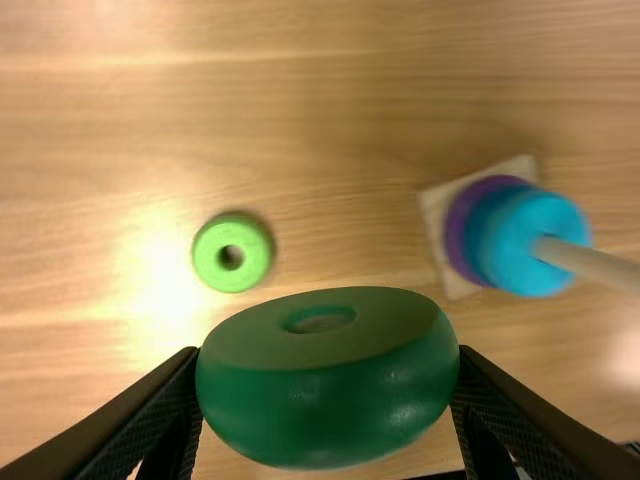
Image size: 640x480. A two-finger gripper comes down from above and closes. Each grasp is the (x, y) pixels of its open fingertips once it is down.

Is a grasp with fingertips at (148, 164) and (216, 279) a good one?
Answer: No

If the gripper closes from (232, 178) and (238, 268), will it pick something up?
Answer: No

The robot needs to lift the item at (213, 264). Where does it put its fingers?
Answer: [[180, 232], [281, 269]]

